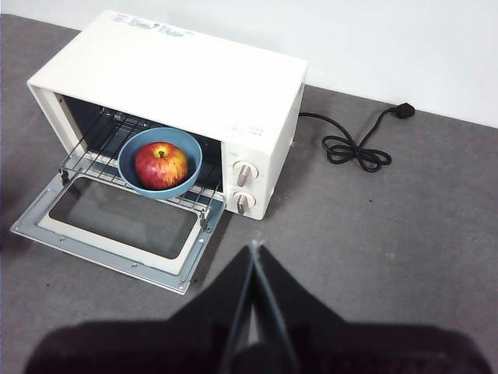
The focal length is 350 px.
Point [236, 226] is 0.0 inches above the tabletop.
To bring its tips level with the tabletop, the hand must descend 16.4 inches.
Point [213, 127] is 8.1 inches above the tabletop.
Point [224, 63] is 8.1 inches above the tabletop.
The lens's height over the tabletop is 21.3 inches.
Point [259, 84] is 8.1 inches above the tabletop.
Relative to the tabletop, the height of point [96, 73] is 8.2 inches.
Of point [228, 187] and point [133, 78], point [133, 78] is higher.
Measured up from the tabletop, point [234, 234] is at 0.0 inches.
